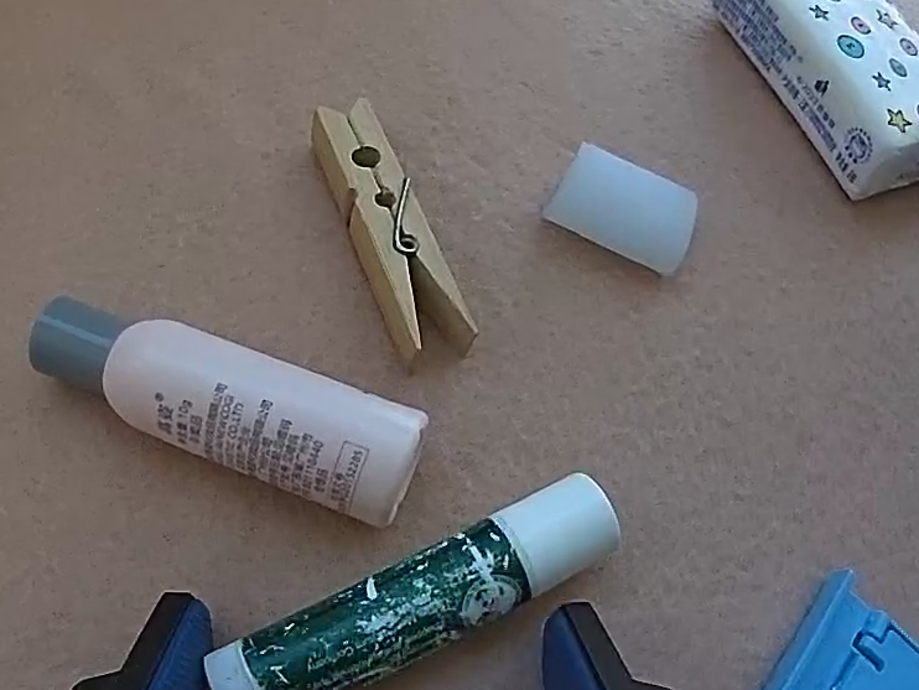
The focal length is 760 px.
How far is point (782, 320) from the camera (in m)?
0.150
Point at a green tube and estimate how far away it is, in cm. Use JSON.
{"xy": [411, 608], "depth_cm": 11.3}
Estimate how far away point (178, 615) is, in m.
0.112
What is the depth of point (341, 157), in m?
0.146
